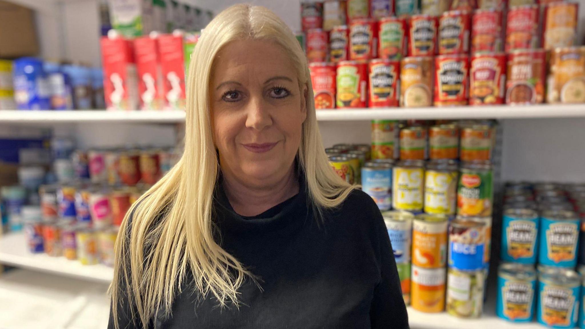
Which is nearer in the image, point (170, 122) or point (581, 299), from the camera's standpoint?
point (581, 299)

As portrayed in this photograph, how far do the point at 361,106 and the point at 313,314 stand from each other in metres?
0.71

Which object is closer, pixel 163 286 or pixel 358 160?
pixel 163 286

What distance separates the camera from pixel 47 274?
2174 millimetres

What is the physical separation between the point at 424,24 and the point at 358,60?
0.73ft

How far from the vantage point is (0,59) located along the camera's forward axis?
5.91 feet

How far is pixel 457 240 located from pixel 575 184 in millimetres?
697

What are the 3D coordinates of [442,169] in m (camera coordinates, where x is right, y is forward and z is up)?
(0.46, 1.22, -0.02)

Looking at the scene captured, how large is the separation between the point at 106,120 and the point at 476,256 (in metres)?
1.34

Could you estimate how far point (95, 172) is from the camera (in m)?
1.81

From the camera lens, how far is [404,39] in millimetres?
1259

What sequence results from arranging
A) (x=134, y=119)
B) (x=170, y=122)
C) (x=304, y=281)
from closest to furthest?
(x=304, y=281), (x=134, y=119), (x=170, y=122)

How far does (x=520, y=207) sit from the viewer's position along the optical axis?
128 centimetres

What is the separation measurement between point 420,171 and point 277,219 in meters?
0.62

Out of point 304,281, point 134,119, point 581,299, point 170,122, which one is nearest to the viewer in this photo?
point 304,281

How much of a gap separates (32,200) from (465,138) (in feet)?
6.71

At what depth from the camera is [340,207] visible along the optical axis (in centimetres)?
88

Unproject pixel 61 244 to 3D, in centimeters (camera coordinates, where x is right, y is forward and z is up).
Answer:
(-102, 174, -35)

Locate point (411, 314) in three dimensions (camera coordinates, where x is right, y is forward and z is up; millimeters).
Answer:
(375, 1247, -473)

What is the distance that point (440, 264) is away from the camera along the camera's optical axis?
1.22 meters

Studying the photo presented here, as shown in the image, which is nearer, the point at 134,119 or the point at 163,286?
the point at 163,286

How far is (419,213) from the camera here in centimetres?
127

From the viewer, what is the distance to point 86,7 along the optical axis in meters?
2.10
